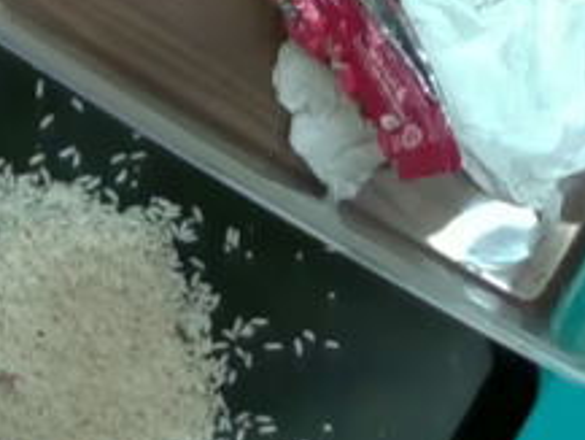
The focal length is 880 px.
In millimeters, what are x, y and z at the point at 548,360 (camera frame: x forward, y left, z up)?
(270, -80, -43)

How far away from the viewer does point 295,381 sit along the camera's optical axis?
367 millimetres

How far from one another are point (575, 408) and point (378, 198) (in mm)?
121

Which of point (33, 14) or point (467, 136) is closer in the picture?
point (467, 136)

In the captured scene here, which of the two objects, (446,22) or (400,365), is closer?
(446,22)

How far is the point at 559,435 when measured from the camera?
0.363 m

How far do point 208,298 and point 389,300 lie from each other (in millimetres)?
74

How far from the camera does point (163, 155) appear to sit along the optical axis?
14.47 inches

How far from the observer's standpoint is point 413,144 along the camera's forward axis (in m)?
0.312

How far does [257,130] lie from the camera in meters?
0.368

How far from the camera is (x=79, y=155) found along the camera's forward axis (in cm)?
36.9

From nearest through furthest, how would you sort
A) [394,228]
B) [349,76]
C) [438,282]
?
[438,282] → [349,76] → [394,228]

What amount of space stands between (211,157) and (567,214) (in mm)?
158

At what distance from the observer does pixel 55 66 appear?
0.935 ft

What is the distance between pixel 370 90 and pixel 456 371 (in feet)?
0.416

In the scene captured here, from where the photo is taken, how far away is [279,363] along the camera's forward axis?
36.7cm

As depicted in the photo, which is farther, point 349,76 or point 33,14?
point 33,14

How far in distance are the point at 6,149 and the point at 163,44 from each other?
76 mm

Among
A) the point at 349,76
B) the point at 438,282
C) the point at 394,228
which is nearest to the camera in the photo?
the point at 438,282

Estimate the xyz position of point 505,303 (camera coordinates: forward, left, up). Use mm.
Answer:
(358, -88, -34)

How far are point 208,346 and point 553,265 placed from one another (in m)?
0.146

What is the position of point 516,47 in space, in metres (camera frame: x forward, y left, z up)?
(0.332, -0.088, 0.068)

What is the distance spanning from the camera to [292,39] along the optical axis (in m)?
0.352
